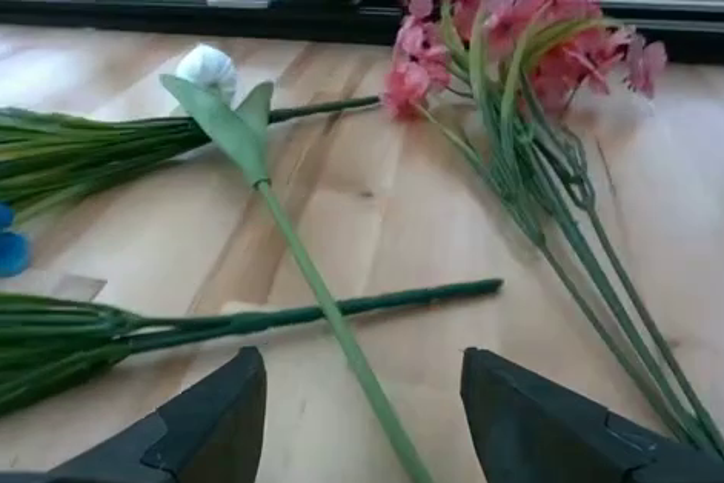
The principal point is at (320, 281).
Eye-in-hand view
<question>where's the white flower relative to the fingertips? xyz in millimeters, axes x right, y down, z forward</question>
<answer>(-69, -129, 144)</answer>
